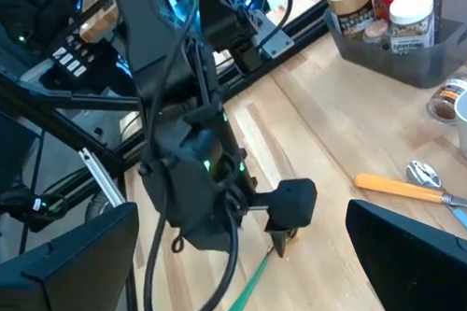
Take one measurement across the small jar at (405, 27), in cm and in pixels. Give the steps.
True span ~ 4.9 cm
Opposite edges: (391, 27), (433, 27)
Span in pixels = 433 - 391 = 42 px
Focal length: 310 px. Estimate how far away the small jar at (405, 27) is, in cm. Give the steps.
Distance from the camera = focal length * true span / span in pixels = 310 * 4.9 / 42 = 36.2 cm
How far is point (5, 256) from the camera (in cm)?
240.3
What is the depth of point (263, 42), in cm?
60.4
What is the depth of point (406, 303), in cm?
7.9
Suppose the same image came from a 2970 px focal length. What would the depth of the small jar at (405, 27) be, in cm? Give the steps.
Distance from the camera = focal length * true span / span in pixels = 2970 * 4.9 / 42 = 346.5 cm
